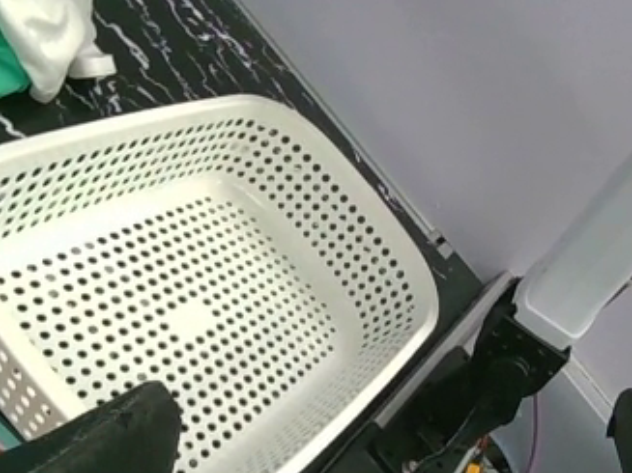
<question>Distance, the spot at <45, 4> to the spot at <358, 124>?
A: 38.7 in B: 18.3 in</question>
<answer>B</answer>
<question>please estimate depth for the spot at <149, 414>
A: 7.7 in B: 11.3 in C: 5.2 in D: 3.5 in</question>
<answer>C</answer>
<question>Of the spot at <391, 149> and the spot at <51, 157>, which is a longer way from the camera?
A: the spot at <391, 149> B: the spot at <51, 157></question>
<answer>A</answer>
<question>Can you tell how far the spot at <8, 466> is from the camera?
A: 3.8 in B: 1.9 in</question>
<answer>A</answer>
<question>Straight-line distance, the spot at <149, 414> to the spot at <325, 307>?
A: 85.0 in B: 33.2 in C: 53.1 in D: 20.8 in</question>
<answer>D</answer>
<question>Please identify which of the spot at <325, 307> and the spot at <45, 4> is nearest the camera.
A: the spot at <325, 307> B: the spot at <45, 4></question>
<answer>B</answer>
<question>Report the depth value at the spot at <358, 124>.
A: 82.4 in B: 386.7 in C: 178.5 in D: 38.0 in</question>
<answer>D</answer>
